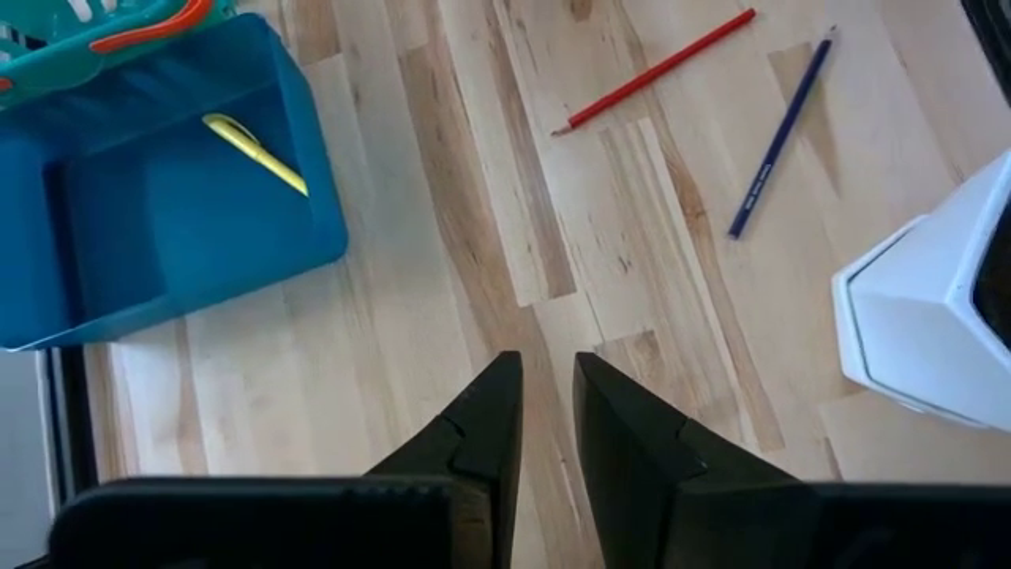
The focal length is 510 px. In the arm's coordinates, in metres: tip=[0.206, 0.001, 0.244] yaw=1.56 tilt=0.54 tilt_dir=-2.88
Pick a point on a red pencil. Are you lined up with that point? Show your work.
Red pencil: pixel (729, 29)
Where the gripper would land: (585, 376)
Gap right in the picture ≈ 0.116 m
Gap up in the picture ≈ 0.259 m
Picture right, in the arm's axes = (cos(yaw), sin(yaw)) = (cos(1.56), sin(1.56)) = (0.011, 1.000)
Picture up, in the arm's axes = (-sin(yaw), cos(yaw)) = (-1.000, 0.011)
Move = gap right × picture right + gap up × picture up = 0.116 × (0.011, 1.000) + 0.259 × (-1.000, 0.011) = (-0.258, 0.119) m
Target = tip + move = (0.206, 0.001) + (-0.258, 0.119) = (-0.052, 0.120) m
Distance to move = √((-0.258)² + 0.119²) = 0.284 m
Lined up (within 0.02 m)? 0.284 ≥ 0.02, so no
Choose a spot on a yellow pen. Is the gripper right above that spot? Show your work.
Yellow pen: pixel (218, 120)
Where the gripper would land: (585, 376)
Gap right in the picture ≈ -0.297 m
Gap up in the picture ≈ 0.213 m
Picture right, in the arm's axes = (cos(yaw), sin(yaw)) = (cos(1.56), sin(1.56)) = (0.011, 1.000)
Picture up, in the arm's axes = (-sin(yaw), cos(yaw)) = (-1.000, 0.011)
Move = gap right × picture right + gap up × picture up = -0.297 × (0.011, 1.000) + 0.213 × (-1.000, 0.011) = (-0.216, -0.295) m
Target = tip + move = (0.206, 0.001) + (-0.216, -0.295) = (-0.010, -0.294) m
Distance to move = √((-0.216)² + (-0.295)²) = 0.366 m
Lined up (within 0.02 m)? 0.366 ≥ 0.02, so no
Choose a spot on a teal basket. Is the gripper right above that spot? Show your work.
Teal basket: pixel (75, 40)
Where the gripper would land: (585, 376)
Gap right in the picture ≈ -0.332 m
Gap up in the picture ≈ 0.226 m
Picture right, in the arm's axes = (cos(yaw), sin(yaw)) = (cos(1.56), sin(1.56)) = (0.011, 1.000)
Picture up, in the arm's axes = (-sin(yaw), cos(yaw)) = (-1.000, 0.011)
Move = gap right × picture right + gap up × picture up = -0.332 × (0.011, 1.000) + 0.226 × (-1.000, 0.011) = (-0.230, -0.330) m
Target = tip + move = (0.206, 0.001) + (-0.230, -0.330) = (-0.024, -0.329) m
Distance to move = √((-0.230)² + (-0.330)²) = 0.402 m
Lined up (within 0.02 m)? 0.402 ≥ 0.02, so no
